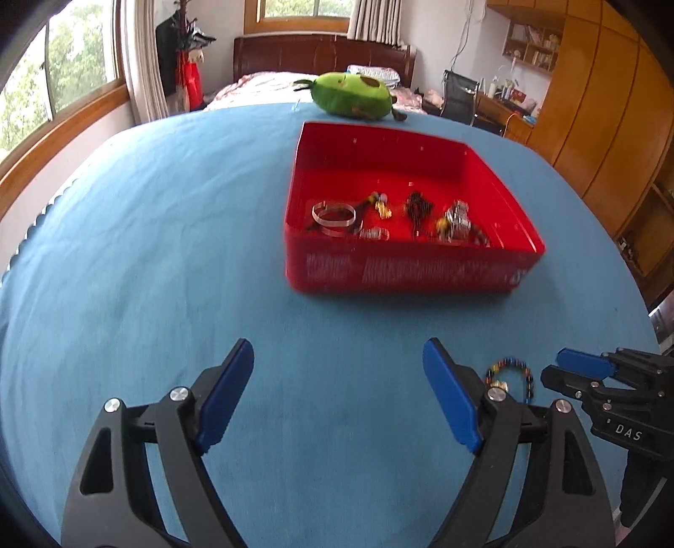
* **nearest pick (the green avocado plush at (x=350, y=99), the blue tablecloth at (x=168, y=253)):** the blue tablecloth
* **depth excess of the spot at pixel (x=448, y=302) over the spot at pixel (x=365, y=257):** 42 mm
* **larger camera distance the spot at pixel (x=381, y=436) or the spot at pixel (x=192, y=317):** the spot at pixel (x=192, y=317)
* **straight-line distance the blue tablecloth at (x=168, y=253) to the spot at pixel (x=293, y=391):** 193 mm
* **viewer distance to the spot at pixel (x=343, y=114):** 490 mm
